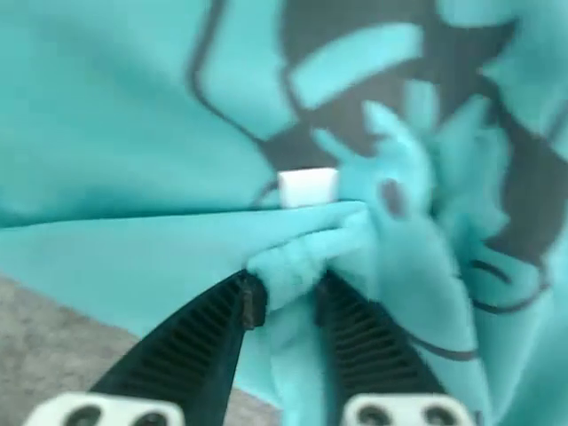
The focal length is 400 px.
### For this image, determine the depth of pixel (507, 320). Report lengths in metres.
~0.116 m

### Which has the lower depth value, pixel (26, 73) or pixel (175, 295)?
pixel (26, 73)

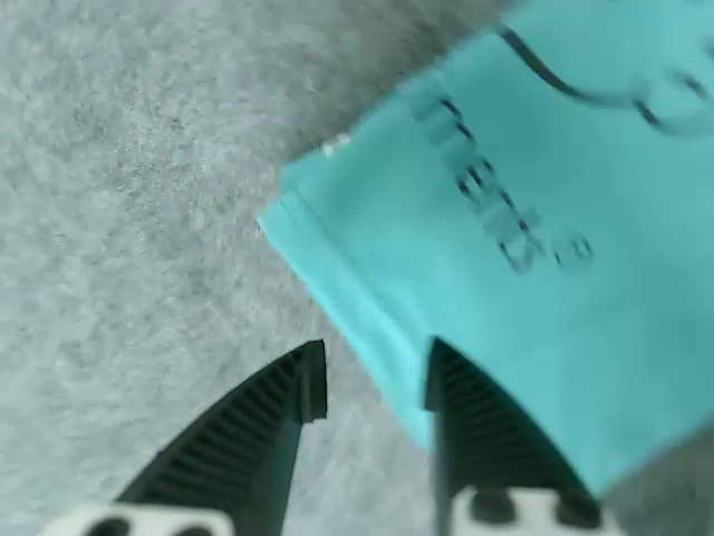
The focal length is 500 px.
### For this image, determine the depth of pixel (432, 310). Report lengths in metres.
~0.181 m

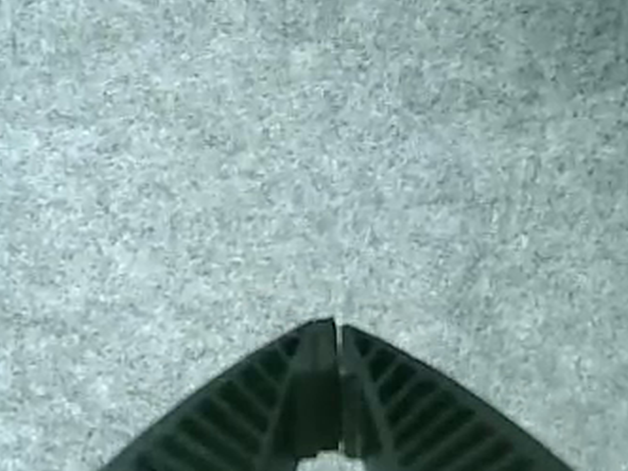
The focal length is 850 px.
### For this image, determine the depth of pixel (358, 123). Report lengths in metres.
~0.230 m

